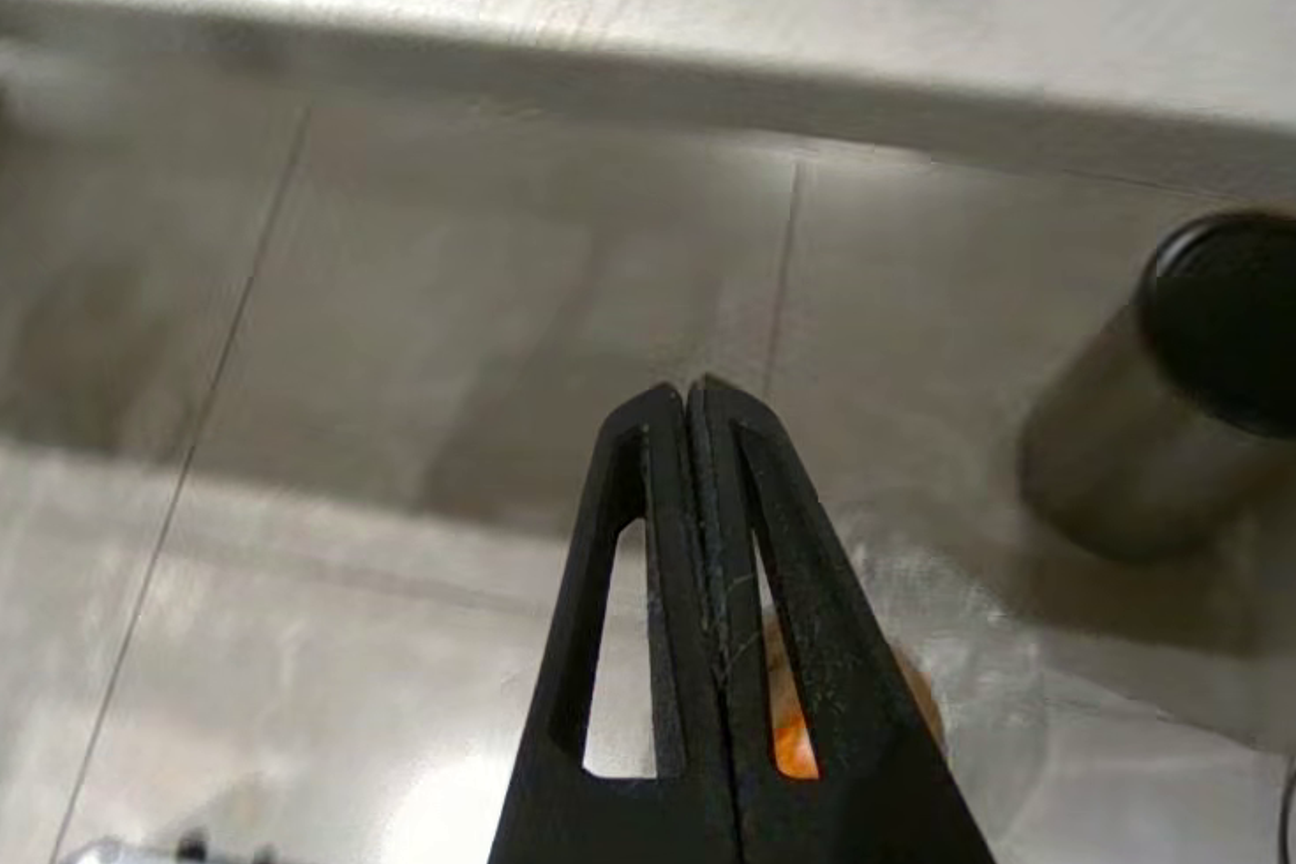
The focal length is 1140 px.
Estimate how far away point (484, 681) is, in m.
1.13
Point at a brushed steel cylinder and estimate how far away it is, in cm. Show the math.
Location: (1124, 476)
Opposite edges: (1134, 291), (1273, 486)
Apparent size = sqrt((1273 - 1134)^2 + (486 - 291)^2) = 239 px
Real size ≈ 20.1 cm
Depth = focal length * real size / apparent size = 1140 * 20.1 / 239 = 95.9 cm
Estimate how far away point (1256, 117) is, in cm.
33.6
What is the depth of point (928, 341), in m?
1.24
